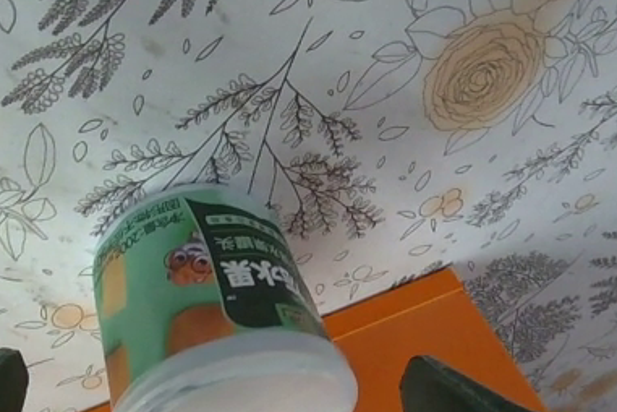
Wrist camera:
Prompt: Tell me how far the end effector's fingertips are from the can. [millimetres] A rough figure will do. Digits only.
Response: 12

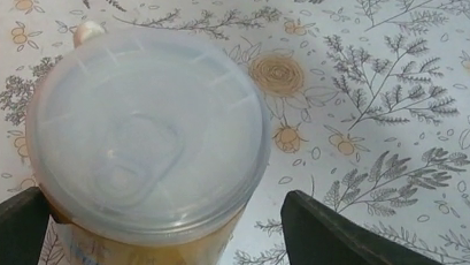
Prompt: Tell me how far the end effector's fingertips are from the translucent white lid. [millimetres] A rough figure will do. Digits only.
Response: 42

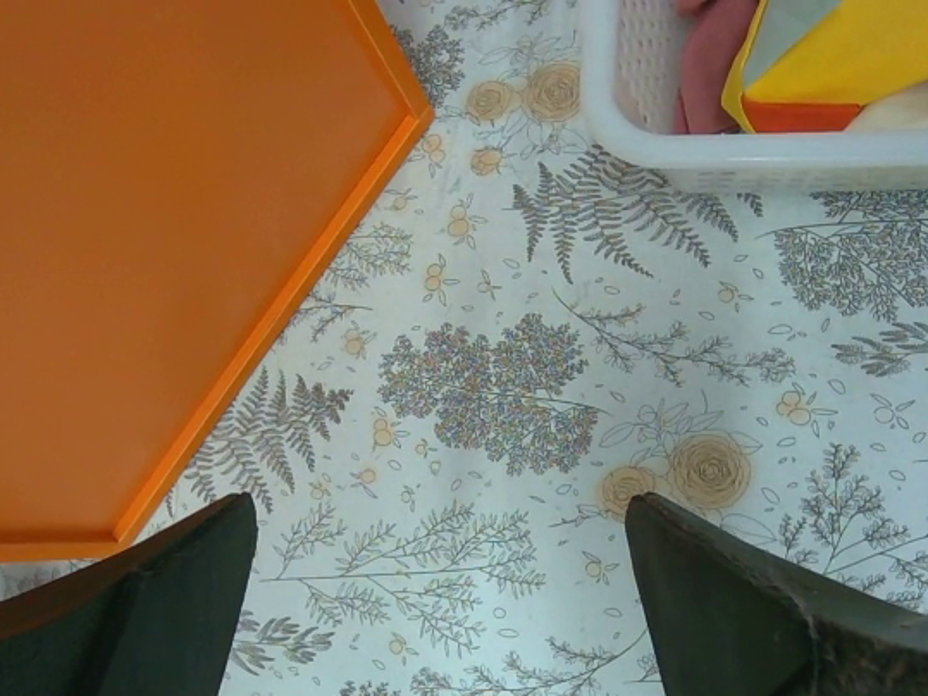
Prompt: Tell me how far the end effector's fingertips are from the white basket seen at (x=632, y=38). [millimetres] A rough figure will do. Digits only.
Response: 263

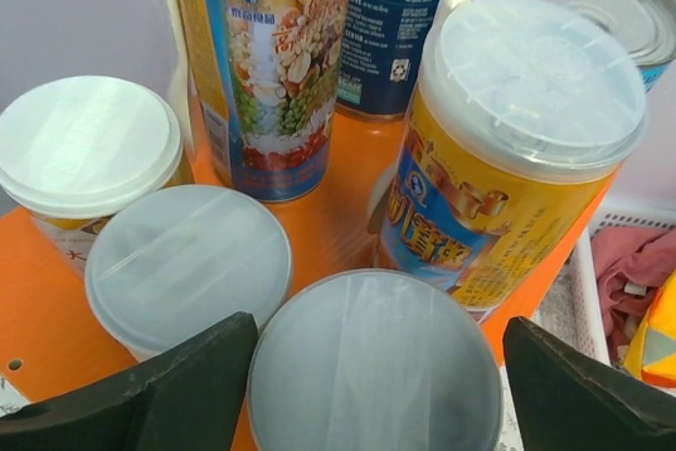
Prompt: Tell me how far the end effector's fingertips are from the tall colourful can seen at (x=529, y=107). [millimetres] A rough figure will do. Digits only.
Response: 75

